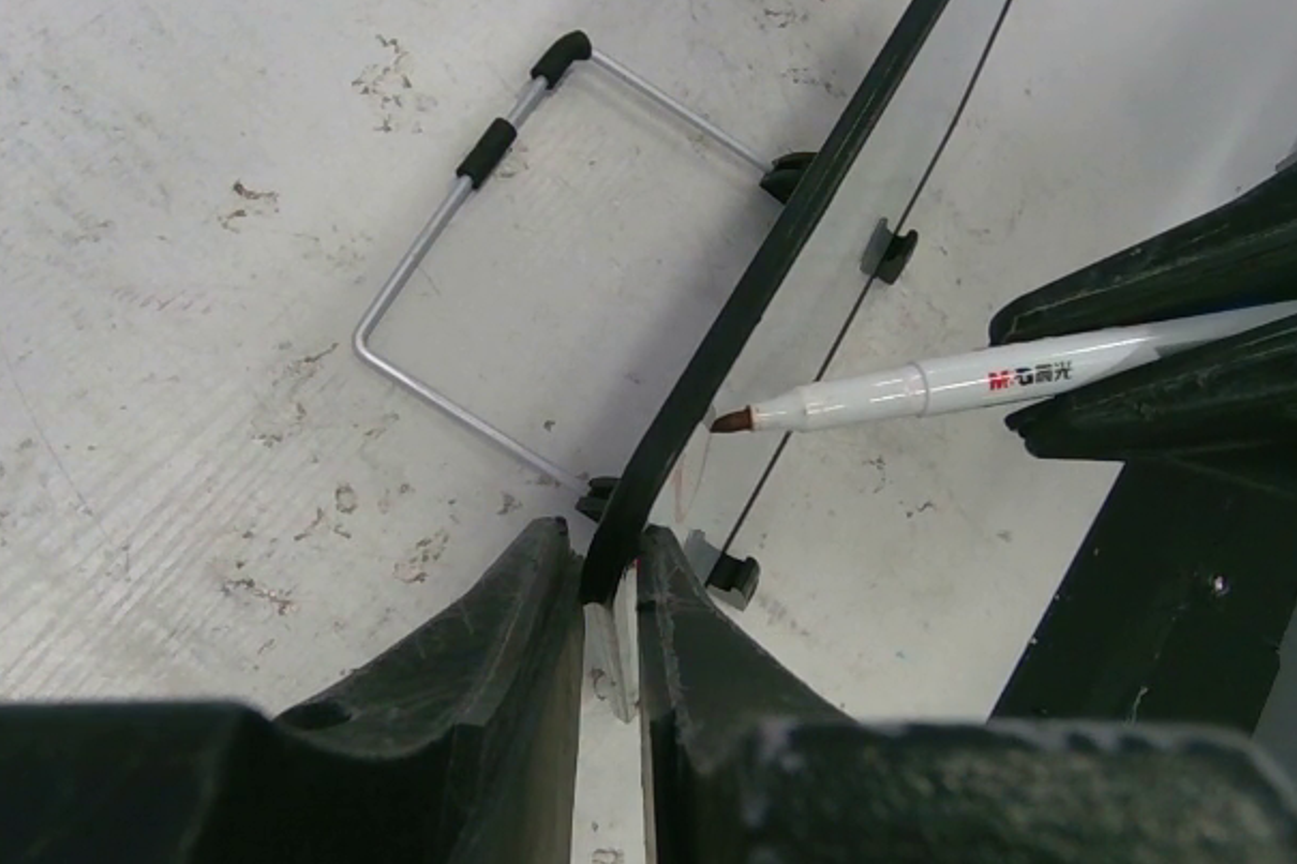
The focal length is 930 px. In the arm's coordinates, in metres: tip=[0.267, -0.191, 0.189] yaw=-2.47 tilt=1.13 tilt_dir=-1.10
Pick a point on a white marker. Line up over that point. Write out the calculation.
White marker: at (1030, 371)
Spot straight below the gripper: (420, 585)
Error right in the picture ≈ 0.066 m
Error up in the picture ≈ 0.030 m
Picture right, in the arm's axes = (cos(yaw), sin(yaw)) = (cos(-2.47), sin(-2.47)) = (-0.783, -0.622)
Picture up, in the arm's axes = (-sin(yaw), cos(yaw)) = (0.622, -0.783)
Move = error right * picture right + error up * picture up = 0.066 * (-0.783, -0.622) + 0.030 * (0.622, -0.783) = (-0.033, -0.065) m
New position = tip + move = (0.267, -0.191) + (-0.033, -0.065) = (0.234, -0.256) m
Distance to move = sqrt((-0.033)^2 + (-0.065)^2) = 0.073 m
Lined up to begin with (within 0.02 m)? 0.073 >= 0.02, so no
